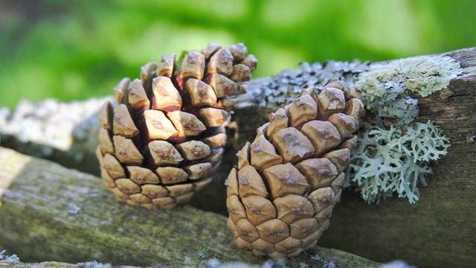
Let me know the depth of the point at (x=430, y=226). Roughly is fine.
Answer:
194 millimetres.
Depth reading at the brown pine cone located at (x=294, y=173)? Roughly is fine.
Answer:
168 millimetres.
Depth of the point at (x=413, y=71) from the viewer? Roughly is fine.
Answer:
185 millimetres.
